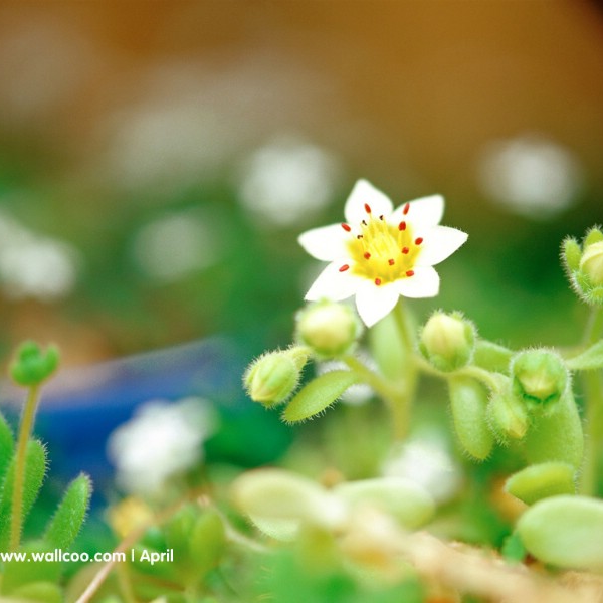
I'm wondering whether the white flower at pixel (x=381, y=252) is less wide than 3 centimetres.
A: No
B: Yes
B
